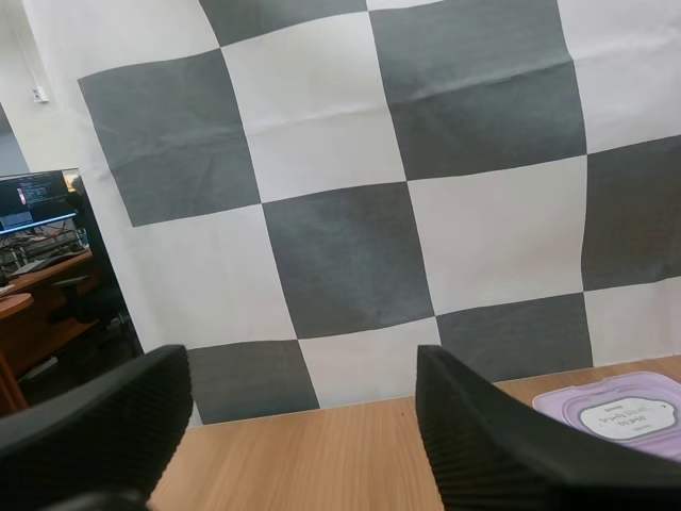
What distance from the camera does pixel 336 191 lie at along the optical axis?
0.406 meters

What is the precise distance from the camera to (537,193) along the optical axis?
0.376 metres

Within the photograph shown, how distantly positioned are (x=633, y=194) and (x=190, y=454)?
1.691ft

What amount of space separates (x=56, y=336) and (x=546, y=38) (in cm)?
247.6

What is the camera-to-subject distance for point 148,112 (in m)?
0.414

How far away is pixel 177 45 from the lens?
0.394 meters

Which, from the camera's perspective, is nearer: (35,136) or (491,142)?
(491,142)

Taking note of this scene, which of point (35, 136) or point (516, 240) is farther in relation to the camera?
point (35, 136)

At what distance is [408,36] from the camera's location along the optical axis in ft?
1.122

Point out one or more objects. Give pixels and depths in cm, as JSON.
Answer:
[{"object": "lid", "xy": [623, 416], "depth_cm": 26.6}]

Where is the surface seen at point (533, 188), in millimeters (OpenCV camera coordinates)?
(169, -60, 375)

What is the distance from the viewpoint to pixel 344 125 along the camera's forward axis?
385 mm

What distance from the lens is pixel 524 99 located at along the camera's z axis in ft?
1.121

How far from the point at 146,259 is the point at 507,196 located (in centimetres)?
38.1

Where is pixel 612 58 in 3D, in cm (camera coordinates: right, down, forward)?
(21.0, -15.7, 32.6)

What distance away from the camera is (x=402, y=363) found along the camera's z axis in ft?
1.484

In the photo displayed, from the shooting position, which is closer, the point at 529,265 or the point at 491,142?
the point at 491,142

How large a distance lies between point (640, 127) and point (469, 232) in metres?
0.162
